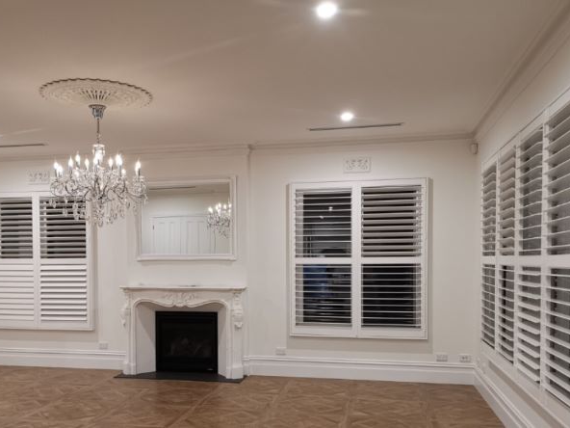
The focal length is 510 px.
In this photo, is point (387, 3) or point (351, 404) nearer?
point (387, 3)

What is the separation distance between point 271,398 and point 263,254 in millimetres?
1726

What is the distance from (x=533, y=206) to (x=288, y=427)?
8.83 feet

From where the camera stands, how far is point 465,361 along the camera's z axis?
572 cm

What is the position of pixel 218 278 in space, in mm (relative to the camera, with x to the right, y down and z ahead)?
(-823, 786, 6193)

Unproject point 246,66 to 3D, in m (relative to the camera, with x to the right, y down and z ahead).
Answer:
(-0.27, -1.01, 3.45)

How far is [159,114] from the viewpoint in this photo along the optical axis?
4660mm

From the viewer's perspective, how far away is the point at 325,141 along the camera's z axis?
19.6 ft

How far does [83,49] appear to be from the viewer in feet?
10.2

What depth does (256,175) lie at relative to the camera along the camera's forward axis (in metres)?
6.23

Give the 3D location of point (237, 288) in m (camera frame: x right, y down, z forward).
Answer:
(-0.57, 0.89, 6.02)

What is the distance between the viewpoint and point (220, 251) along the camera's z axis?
6.21m

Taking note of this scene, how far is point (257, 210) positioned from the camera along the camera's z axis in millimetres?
6226

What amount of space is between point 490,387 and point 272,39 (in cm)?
381

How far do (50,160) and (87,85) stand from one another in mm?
3355

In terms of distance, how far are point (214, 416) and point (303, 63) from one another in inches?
127

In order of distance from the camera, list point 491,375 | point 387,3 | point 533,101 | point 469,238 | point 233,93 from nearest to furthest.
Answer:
point 387,3
point 533,101
point 233,93
point 491,375
point 469,238

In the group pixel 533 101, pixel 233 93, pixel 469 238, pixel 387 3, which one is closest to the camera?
pixel 387 3

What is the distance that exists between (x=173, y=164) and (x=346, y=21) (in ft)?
12.9

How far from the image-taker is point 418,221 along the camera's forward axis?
582 cm

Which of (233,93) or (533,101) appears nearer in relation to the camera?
(533,101)

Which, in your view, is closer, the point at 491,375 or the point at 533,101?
the point at 533,101

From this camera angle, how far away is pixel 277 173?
6.18 m
